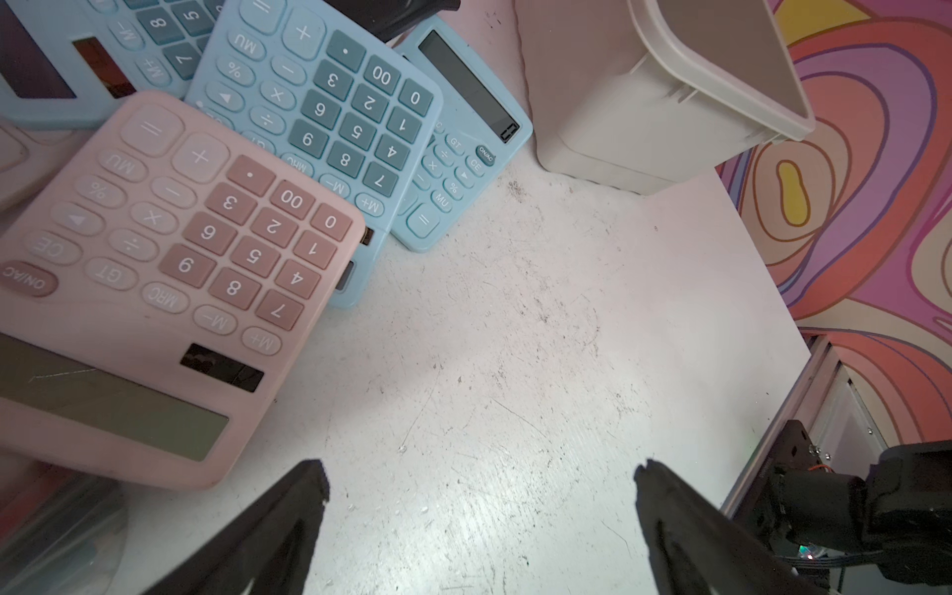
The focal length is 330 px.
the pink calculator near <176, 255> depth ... 6.0 inches
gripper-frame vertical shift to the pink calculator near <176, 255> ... up 1.3 inches
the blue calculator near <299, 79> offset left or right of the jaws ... left 3.8 inches
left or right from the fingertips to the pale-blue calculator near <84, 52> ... left
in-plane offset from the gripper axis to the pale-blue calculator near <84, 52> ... left 7.7 inches and up 4.4 inches
